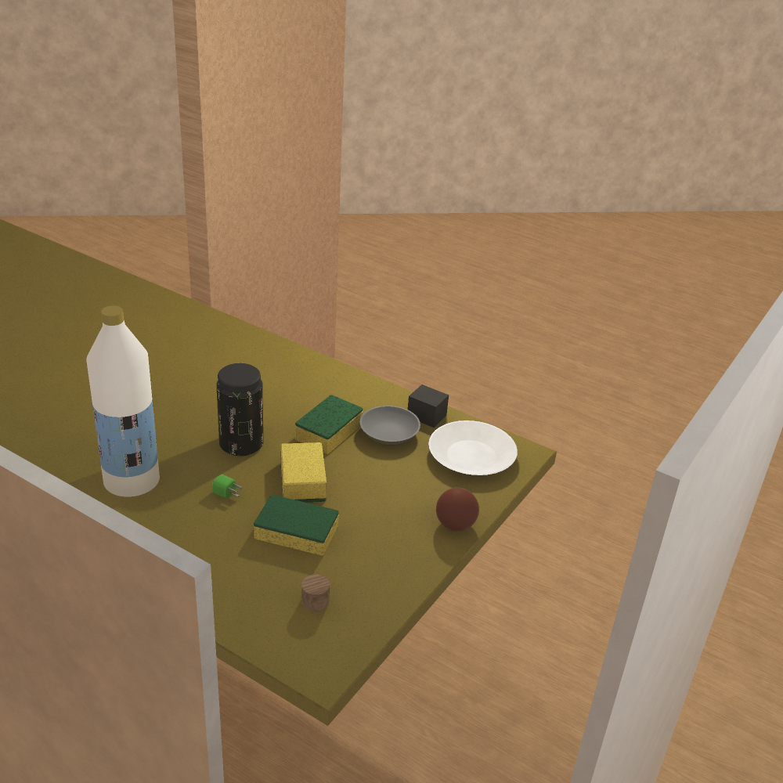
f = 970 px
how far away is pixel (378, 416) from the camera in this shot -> 173cm
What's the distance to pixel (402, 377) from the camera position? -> 326cm
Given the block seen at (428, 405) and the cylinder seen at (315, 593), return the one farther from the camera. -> The block
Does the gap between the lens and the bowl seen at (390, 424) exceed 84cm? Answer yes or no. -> Yes
